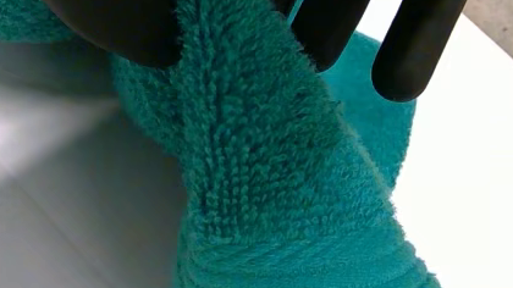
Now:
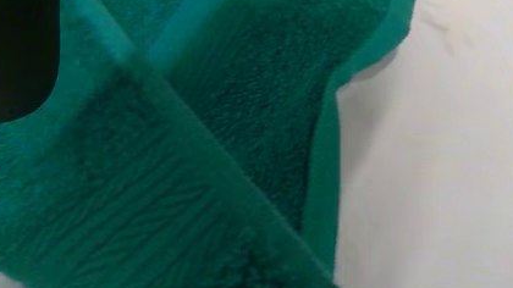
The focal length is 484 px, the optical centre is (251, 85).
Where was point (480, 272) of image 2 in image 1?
out of view
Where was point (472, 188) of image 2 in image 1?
out of view
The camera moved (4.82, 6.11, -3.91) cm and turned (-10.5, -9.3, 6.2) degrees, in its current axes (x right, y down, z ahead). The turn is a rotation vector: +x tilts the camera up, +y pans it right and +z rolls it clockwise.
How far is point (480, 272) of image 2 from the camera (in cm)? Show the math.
Same point in image 1: out of view, so can't triangulate
Depth by eye ~ 19.7 cm
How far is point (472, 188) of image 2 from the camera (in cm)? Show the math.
Same point in image 1: out of view, so can't triangulate
Depth by eye ~ 22.1 cm
